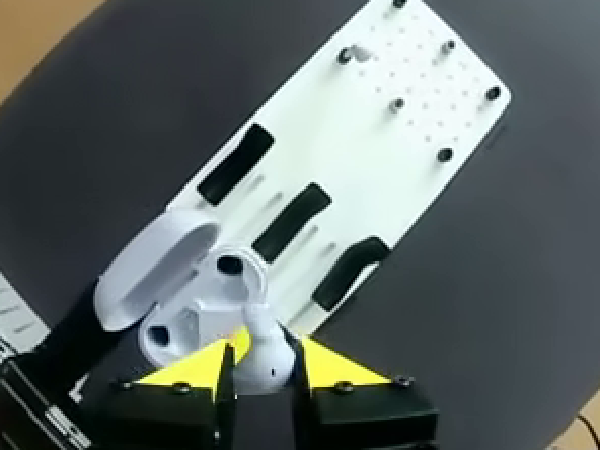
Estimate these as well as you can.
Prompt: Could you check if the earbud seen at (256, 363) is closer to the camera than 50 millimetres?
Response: No

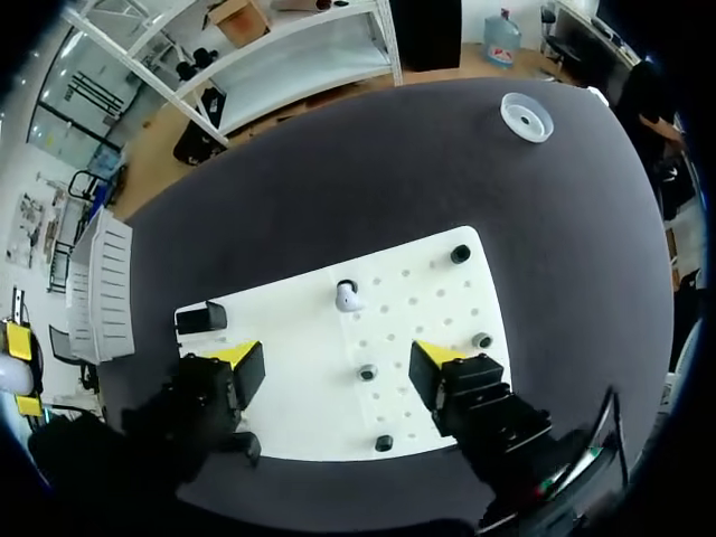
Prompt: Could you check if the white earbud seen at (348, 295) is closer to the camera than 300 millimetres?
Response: Yes

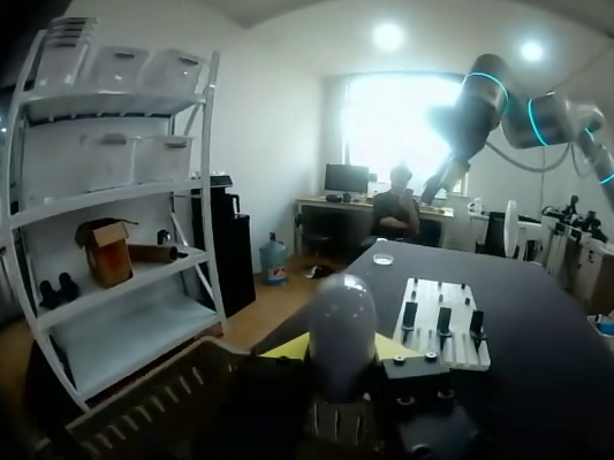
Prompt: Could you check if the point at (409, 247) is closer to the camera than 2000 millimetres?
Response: Yes

